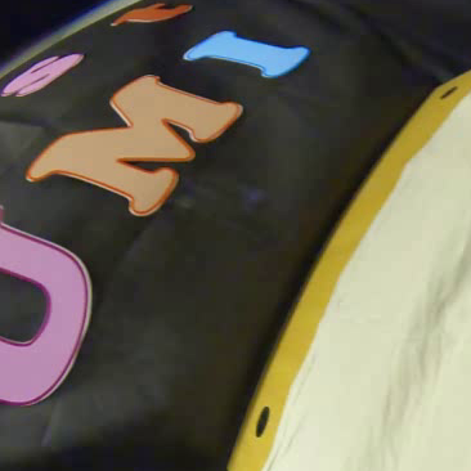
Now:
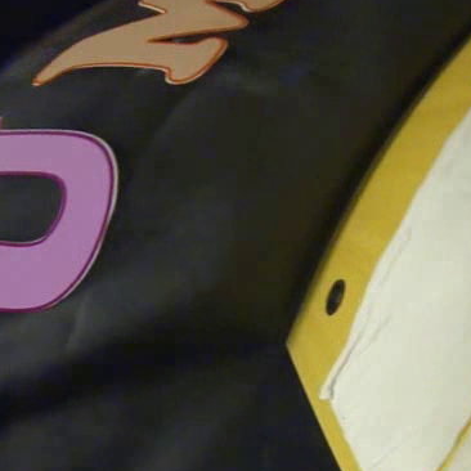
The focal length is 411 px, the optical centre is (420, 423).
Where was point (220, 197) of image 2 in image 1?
[171, 329]
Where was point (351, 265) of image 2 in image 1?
[275, 393]
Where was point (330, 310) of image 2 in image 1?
[258, 433]
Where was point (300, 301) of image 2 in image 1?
[238, 427]
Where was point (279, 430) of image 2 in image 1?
out of view
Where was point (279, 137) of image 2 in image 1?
[219, 278]
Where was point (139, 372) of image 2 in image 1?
out of view
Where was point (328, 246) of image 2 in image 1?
[261, 376]
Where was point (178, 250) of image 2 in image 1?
[136, 372]
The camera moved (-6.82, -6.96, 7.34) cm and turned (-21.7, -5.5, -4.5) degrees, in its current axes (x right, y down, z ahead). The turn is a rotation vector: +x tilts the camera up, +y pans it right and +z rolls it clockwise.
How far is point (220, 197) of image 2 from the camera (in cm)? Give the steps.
Match in image 1: (171, 329)
Lens distortion: too large to triangulate
Estimated depth ≈ 43.7 cm
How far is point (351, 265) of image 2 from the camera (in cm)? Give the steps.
Match in image 1: (275, 393)
Lens distortion: too large to triangulate
Estimated depth ≈ 51.3 cm
